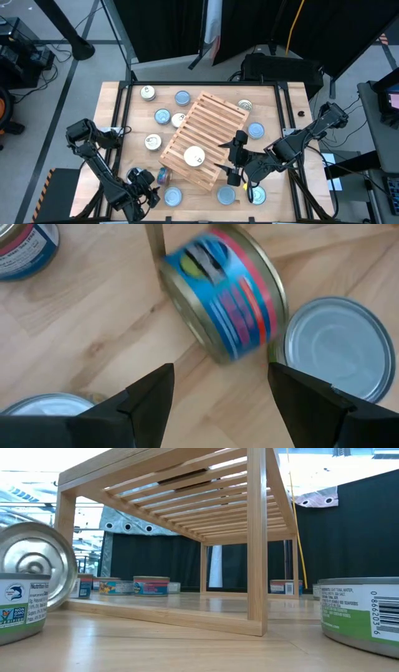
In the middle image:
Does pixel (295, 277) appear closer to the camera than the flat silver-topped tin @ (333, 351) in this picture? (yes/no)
no
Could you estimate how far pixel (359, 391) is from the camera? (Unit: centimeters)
About 14.2cm.
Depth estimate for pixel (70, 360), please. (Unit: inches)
Roughly 6.4in from the viewpoint.
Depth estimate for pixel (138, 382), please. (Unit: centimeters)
Roughly 8.0cm.
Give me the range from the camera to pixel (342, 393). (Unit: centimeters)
It's 6.9cm away.
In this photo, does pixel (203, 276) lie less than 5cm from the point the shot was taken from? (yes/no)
no
